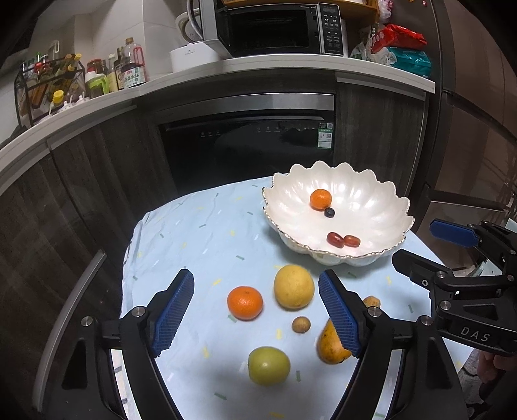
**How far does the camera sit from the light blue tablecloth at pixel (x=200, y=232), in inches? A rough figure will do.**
15 in

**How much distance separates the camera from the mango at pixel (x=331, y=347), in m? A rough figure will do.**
0.17 m

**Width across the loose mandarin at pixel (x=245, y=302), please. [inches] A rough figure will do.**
2 in

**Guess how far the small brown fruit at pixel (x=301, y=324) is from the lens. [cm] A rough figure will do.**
22 cm

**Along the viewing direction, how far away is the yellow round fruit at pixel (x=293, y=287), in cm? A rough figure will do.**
23 cm

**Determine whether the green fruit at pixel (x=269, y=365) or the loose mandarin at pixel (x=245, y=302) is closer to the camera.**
the green fruit

